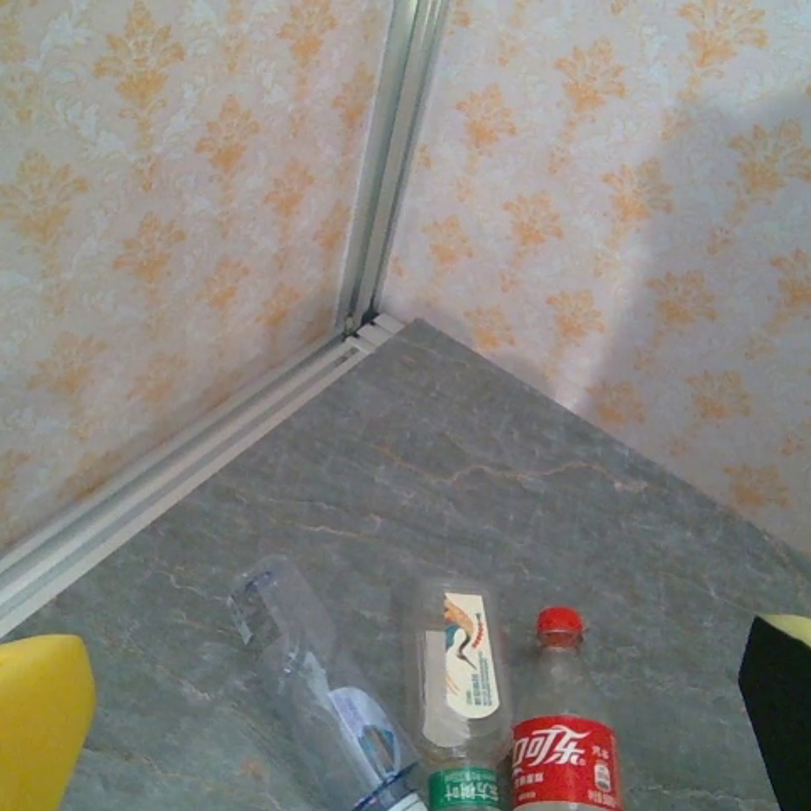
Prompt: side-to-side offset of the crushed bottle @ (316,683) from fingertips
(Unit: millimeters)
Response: Left by 55 millimeters.

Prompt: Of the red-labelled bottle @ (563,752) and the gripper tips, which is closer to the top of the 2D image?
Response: The gripper tips.

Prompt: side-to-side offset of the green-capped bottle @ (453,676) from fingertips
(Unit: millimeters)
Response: Right by 24 millimeters.

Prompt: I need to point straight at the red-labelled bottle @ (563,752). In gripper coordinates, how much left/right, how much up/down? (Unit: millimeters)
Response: Right by 85 millimeters / down by 266 millimeters.

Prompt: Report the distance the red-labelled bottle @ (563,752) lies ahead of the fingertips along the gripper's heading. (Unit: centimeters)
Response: 18.3 centimeters.

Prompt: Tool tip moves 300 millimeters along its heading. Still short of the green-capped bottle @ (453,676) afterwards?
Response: No.

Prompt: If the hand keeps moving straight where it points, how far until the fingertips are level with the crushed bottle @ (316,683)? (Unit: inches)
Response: 8.0 inches.

